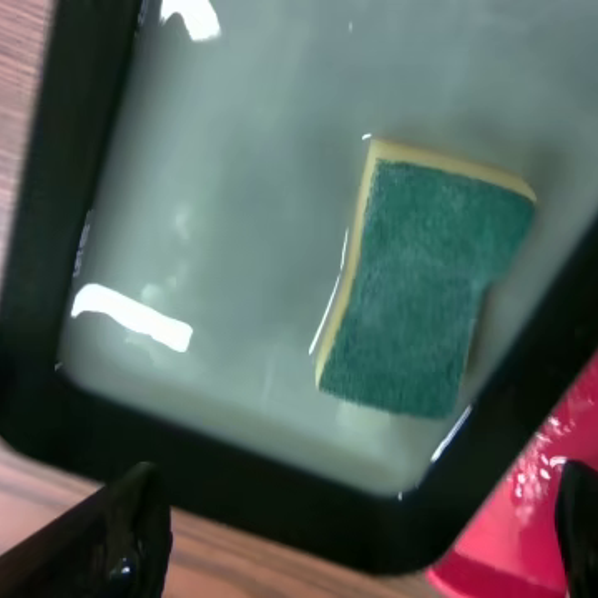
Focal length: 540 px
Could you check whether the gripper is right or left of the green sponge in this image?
left

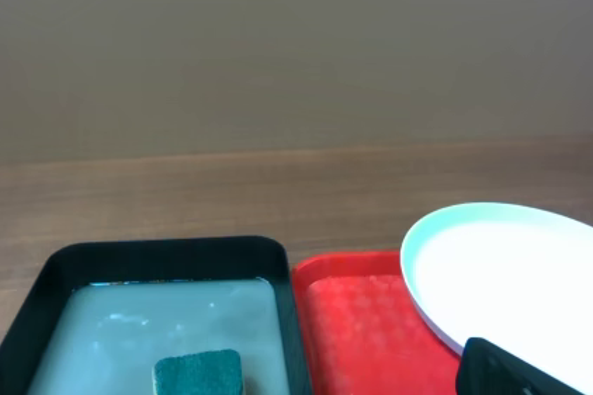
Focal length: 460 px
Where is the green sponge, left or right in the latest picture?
left

